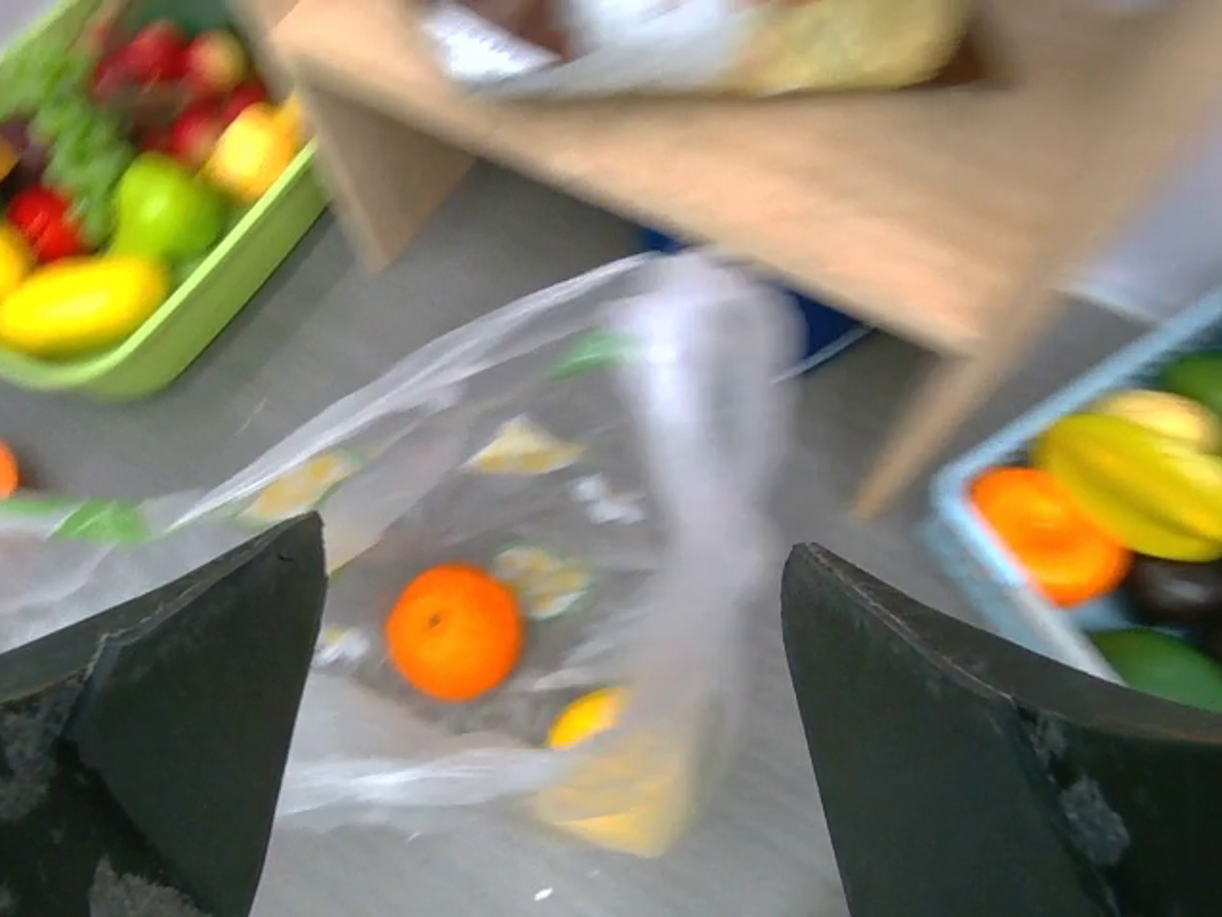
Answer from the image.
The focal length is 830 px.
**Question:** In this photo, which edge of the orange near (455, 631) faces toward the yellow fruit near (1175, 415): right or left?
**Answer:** Right.

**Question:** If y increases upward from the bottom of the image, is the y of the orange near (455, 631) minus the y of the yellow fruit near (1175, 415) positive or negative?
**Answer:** Negative.

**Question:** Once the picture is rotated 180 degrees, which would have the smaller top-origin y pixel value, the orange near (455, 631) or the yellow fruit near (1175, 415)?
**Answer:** The orange.

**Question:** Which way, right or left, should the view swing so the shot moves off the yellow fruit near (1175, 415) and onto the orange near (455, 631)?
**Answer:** Left.

